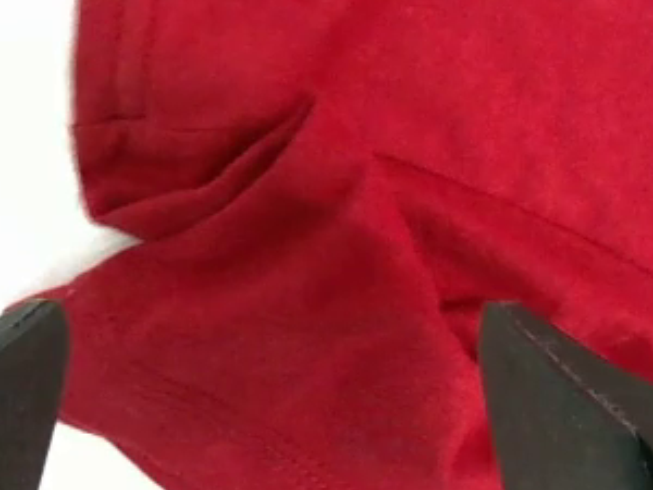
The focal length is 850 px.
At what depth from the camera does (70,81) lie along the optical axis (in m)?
0.18

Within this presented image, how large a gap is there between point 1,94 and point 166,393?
76 millimetres

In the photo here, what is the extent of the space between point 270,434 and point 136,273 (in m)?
0.05

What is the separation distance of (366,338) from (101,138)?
0.244 feet

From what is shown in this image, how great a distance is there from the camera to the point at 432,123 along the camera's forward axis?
0.635 ft

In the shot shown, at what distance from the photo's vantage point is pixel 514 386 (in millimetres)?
127

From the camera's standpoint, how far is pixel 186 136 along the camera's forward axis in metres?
0.18

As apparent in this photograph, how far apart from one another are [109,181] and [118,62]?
26 mm

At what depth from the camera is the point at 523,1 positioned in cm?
19.0

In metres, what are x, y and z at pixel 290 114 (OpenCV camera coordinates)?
(-0.008, -0.029, 0.186)

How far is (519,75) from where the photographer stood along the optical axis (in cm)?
19.3

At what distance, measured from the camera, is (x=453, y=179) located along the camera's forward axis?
0.20 m

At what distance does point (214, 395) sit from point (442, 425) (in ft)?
0.17

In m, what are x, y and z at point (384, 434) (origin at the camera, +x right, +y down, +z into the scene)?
(0.013, 0.044, 0.197)

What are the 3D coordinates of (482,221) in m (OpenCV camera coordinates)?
(0.036, -0.006, 0.198)

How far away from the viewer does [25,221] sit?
18.8 centimetres

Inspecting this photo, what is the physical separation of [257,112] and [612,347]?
102 millimetres

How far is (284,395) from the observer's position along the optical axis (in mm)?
196
